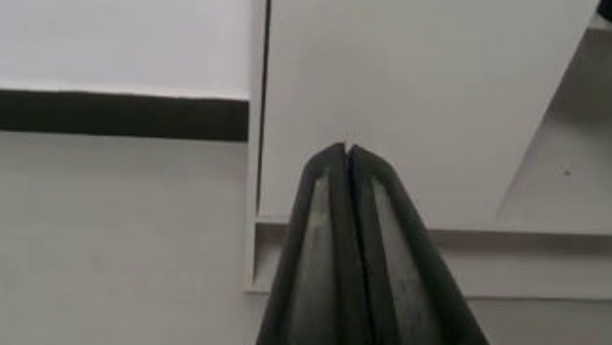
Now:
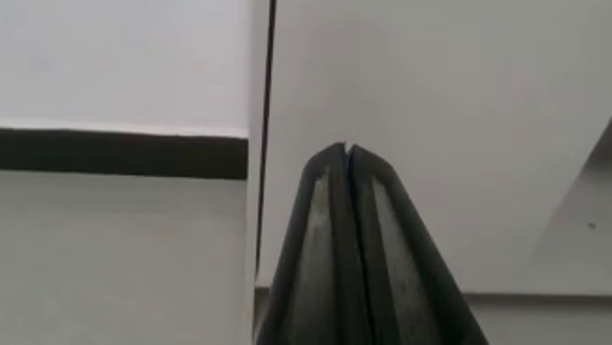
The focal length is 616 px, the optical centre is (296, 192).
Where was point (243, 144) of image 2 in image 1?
[245, 105]
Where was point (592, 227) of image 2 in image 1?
[567, 174]
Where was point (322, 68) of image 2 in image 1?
[316, 3]
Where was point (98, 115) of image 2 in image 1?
[109, 78]
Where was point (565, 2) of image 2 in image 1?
out of view
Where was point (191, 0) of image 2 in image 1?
out of view
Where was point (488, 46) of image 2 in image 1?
out of view
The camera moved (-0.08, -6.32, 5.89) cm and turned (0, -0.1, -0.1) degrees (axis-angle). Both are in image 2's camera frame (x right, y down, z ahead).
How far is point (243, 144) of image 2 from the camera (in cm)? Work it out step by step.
Match in image 1: (245, 105)
Lens distortion: small
Corrected for the turn = (245, 105) rotated by (0, 0.1, 0.1) degrees = (246, 105)
Parallax in y = 105 − 144 = -39 px
Pixels from centre = 105 − 192 = -87 px
Depth = (focal length × move down − pixels from centre × move ahead) / parallax = (616 × (-6.32) − (-87) × 5.89) / (-39) = (-3893.12 − (-512.43)) / (-39) = -3380.69 / (-39) = 86.7 cm
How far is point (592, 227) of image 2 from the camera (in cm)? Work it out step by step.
Match in image 1: (567, 174)
Lens distortion: small
Corrected for the turn = (567, 174) rotated by (0, 0.1, 0.1) degrees = (568, 174)
Parallax in y = 174 − 227 = -53 px
Pixels from centre = 174 − 192 = -18 px
Depth = (focal length × move down − pixels from centre × move ahead) / parallax = (616 × (-6.32) − (-18) × 5.89) / (-53) = (-3893.12 − (-106.02)) / (-53) = -3787.1 / (-53) = 71.5 cm
